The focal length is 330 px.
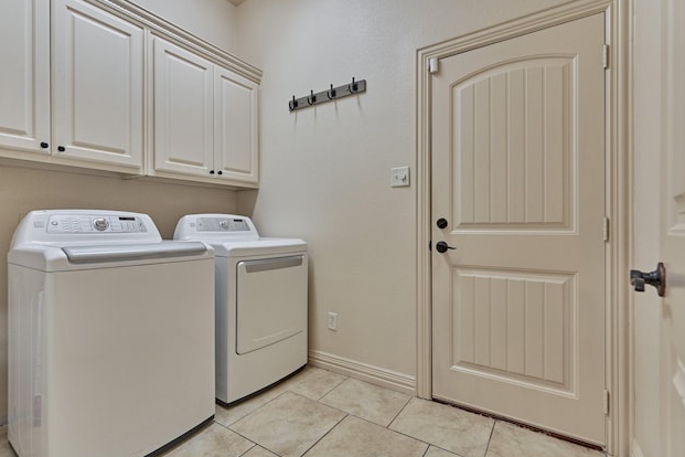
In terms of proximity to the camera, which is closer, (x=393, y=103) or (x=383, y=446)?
(x=383, y=446)

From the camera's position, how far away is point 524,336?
165cm

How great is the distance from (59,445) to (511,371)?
6.37ft

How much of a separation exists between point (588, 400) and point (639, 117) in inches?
49.1

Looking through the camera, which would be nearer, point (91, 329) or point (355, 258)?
point (91, 329)

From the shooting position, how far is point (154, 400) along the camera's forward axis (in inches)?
56.0

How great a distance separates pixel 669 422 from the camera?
76 centimetres

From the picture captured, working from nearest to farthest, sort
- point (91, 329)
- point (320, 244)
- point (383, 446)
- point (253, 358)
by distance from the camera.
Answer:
point (91, 329) < point (383, 446) < point (253, 358) < point (320, 244)

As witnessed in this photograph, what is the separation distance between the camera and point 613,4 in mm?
1431

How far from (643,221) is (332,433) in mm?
1604

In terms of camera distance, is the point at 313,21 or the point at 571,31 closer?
the point at 571,31

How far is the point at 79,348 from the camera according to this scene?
1214 millimetres

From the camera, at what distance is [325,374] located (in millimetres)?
2220

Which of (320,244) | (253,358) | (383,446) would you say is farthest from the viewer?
(320,244)

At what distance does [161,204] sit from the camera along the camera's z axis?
231 centimetres

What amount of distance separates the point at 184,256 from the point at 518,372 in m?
1.74

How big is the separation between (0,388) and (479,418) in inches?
95.6

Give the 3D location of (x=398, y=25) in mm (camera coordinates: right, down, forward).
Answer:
(338, -1221, 1977)

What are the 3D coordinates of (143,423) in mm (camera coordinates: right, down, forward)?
(-839, 821, 1384)

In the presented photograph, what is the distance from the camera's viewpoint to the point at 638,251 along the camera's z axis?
4.34 ft

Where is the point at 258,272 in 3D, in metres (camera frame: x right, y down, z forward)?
(-0.50, 0.26, 1.93)

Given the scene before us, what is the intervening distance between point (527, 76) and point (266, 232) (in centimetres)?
197

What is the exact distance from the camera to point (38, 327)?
1.20 m
